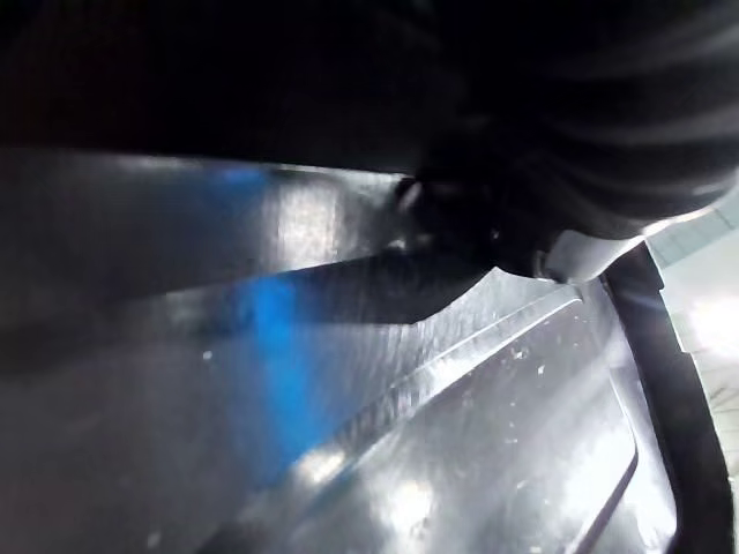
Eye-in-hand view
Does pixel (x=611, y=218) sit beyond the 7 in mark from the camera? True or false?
False.

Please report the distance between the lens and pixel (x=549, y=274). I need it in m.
About 0.096 m from the camera.

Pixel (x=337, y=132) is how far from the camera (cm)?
About 7.3 cm from the camera.

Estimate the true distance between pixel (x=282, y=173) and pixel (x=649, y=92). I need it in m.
approx 0.059 m

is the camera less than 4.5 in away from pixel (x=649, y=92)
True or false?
True.

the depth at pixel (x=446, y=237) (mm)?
It's about 96 mm away.

